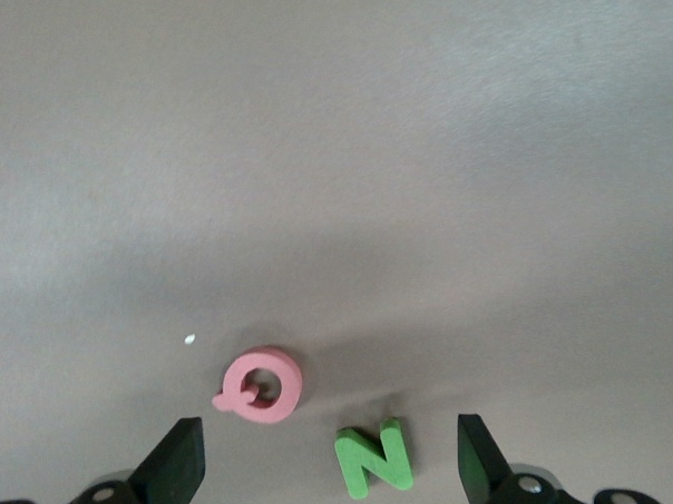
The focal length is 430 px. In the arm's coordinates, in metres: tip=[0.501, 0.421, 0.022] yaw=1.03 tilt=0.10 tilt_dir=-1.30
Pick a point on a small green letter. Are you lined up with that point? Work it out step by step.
Small green letter: pixel (360, 456)
Where the gripper would land: (337, 391)
Gap right in the image ≈ 0.010 m
Gap up in the image ≈ -0.027 m
Image right, in the arm's axes = (cos(yaw), sin(yaw)) = (cos(1.03), sin(1.03)) = (0.515, 0.857)
Image up, in the arm's axes = (-sin(yaw), cos(yaw)) = (-0.857, 0.515)
Move = gap right × image right + gap up × image up = 0.010 × (0.515, 0.857) + (-0.027) × (-0.857, 0.515) = (0.028, -0.005) m
Goal = tip + move = (0.501, 0.421) + (0.028, -0.005) = (0.529, 0.416) m
Distance to move = √(0.028² + (-0.005)²) = 0.028 m
Lined up (within 0.02 m)? 0.028 ≥ 0.02, so no
